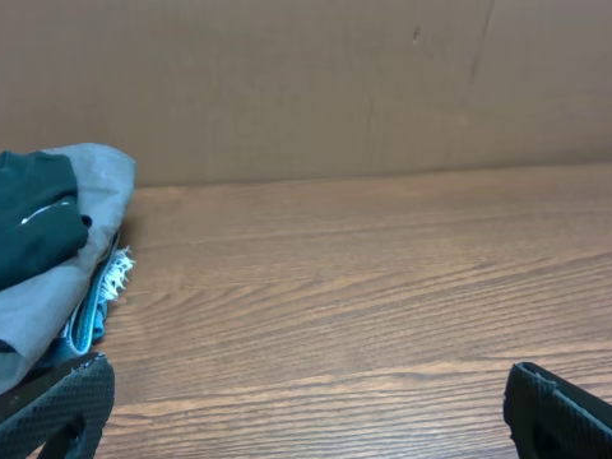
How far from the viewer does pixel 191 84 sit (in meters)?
0.530

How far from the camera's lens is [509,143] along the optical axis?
0.663m

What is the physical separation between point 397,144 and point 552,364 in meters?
0.391

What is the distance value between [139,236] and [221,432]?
0.283 metres

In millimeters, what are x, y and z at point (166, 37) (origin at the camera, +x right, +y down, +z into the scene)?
(-167, -229, 495)

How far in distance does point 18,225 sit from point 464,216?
0.471 m

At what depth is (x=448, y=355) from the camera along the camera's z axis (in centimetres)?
32.6

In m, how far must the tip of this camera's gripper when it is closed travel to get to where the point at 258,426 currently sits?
0.204

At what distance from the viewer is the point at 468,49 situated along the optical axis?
22.15 inches

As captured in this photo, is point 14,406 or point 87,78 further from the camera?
point 87,78

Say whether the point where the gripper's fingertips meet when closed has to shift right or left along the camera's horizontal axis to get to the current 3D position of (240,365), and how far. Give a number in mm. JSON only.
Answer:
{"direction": "left", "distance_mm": 51}

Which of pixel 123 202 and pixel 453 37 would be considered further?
pixel 453 37

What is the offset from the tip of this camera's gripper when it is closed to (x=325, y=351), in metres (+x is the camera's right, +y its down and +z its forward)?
(0.015, 0.063, 0.234)

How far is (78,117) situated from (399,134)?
17.33 inches

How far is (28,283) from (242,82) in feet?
1.190

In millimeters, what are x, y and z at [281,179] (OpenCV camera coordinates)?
(-37, -76, 629)

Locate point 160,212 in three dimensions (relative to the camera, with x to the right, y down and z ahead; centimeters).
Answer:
(-18.7, -2.2, 53.4)

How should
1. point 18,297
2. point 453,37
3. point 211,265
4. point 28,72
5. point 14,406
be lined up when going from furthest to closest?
point 453,37
point 28,72
point 211,265
point 18,297
point 14,406

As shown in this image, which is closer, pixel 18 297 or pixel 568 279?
pixel 18 297

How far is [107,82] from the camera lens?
51.4 centimetres

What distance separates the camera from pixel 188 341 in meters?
0.339

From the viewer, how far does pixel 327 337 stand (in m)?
0.344

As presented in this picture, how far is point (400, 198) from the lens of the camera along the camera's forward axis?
57.5 centimetres

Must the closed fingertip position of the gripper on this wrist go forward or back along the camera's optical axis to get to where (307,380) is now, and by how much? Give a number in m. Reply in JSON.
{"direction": "forward", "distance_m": 0.209}

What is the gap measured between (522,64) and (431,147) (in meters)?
0.169

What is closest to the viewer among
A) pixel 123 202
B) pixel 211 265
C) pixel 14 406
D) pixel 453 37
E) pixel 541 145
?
pixel 14 406

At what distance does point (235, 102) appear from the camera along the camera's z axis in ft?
1.811
